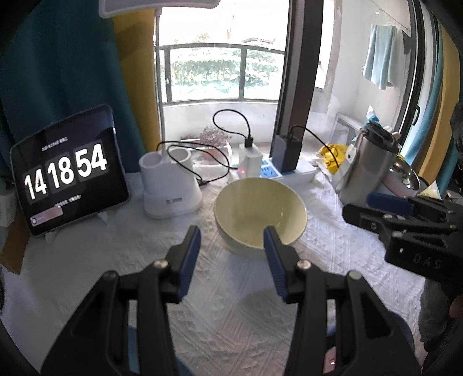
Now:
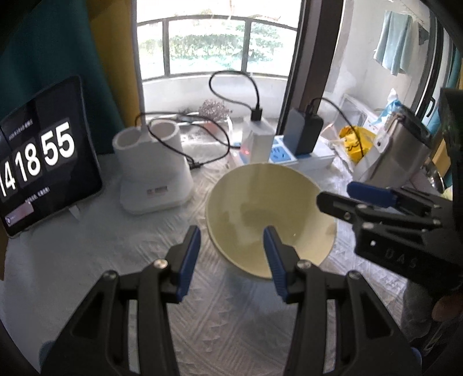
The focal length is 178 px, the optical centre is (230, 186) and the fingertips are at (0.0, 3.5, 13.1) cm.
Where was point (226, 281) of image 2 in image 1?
[229, 264]
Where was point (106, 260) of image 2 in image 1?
[133, 253]
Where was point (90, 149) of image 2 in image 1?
[120, 167]
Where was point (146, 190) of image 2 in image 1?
[165, 200]
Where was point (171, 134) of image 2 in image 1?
[185, 158]
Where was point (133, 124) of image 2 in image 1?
[155, 148]
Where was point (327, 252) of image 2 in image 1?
[296, 238]
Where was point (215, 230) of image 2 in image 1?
[220, 229]
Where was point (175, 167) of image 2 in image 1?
[188, 184]
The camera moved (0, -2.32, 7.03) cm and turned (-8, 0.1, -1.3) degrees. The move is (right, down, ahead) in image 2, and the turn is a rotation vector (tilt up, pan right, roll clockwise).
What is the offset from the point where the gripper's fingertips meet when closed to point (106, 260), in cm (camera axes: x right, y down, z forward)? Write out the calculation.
In image 1: (133, 253)
Lens distortion: too large to triangulate
Depth: about 15.2 cm
Right of the camera: about -13.9 cm
Down from the camera: about 8.3 cm
From the fingertips = (right, down, depth) - fingertips = (-13.9, 8.3, 15.2) - (0.0, 3.5, 13.1) = (-13.9, 4.8, 2.1) cm
Would the fingertips close on that exact spot? no
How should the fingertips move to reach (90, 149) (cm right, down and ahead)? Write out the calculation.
In image 1: (120, 167)
Lens distortion: too large to triangulate
Depth: about 17.5 cm
Right of the camera: about -18.2 cm
Down from the camera: about -4.8 cm
From the fingertips = (right, down, depth) - fingertips = (-18.2, -4.8, 17.5) - (0.0, 3.5, 13.1) = (-18.2, -8.3, 4.4) cm
Would the fingertips close on that exact spot? no
